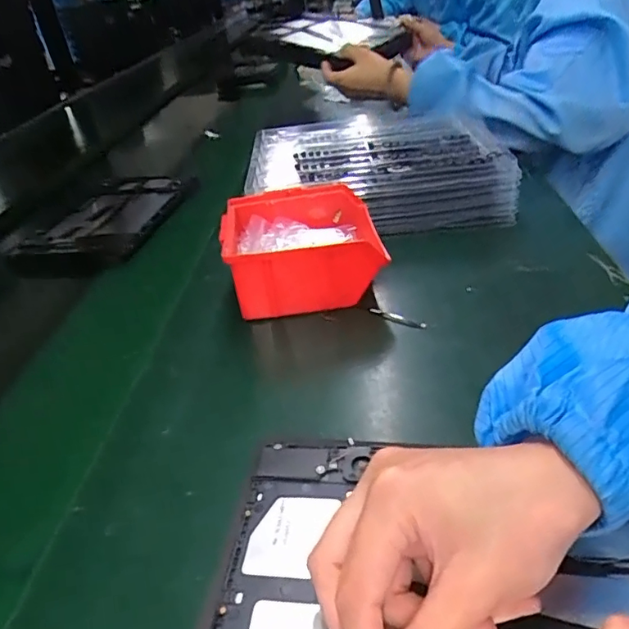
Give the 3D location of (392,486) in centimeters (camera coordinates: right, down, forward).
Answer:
(2.9, 6.3, 19.3)

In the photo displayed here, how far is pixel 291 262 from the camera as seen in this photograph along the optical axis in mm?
413

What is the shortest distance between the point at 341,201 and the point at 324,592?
0.38m

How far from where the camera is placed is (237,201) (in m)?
0.50

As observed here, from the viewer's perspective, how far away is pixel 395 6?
5.501 ft

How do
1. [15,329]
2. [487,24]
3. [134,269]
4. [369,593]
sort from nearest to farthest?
[369,593] < [134,269] < [15,329] < [487,24]

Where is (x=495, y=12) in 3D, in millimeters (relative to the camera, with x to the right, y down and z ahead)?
(464, -775, 1340)

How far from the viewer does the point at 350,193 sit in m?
0.51

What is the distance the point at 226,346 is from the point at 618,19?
2.116 ft

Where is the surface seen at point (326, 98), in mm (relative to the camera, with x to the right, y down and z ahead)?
(25, -448, 1084)

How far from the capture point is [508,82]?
26.24 inches

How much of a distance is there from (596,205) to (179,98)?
1.04 m

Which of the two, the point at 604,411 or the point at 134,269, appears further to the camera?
the point at 134,269

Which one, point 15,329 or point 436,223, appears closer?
point 436,223

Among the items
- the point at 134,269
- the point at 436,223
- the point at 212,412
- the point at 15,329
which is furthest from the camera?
the point at 15,329

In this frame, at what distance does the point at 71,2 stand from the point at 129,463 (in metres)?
1.62

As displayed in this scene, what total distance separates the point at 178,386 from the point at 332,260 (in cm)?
15.3

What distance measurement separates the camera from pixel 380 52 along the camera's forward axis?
0.79 metres

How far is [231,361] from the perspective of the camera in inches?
16.31

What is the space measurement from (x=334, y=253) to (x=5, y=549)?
0.952 ft

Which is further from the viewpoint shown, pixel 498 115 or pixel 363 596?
pixel 498 115

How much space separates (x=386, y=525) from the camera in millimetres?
189

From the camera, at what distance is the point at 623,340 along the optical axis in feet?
0.79
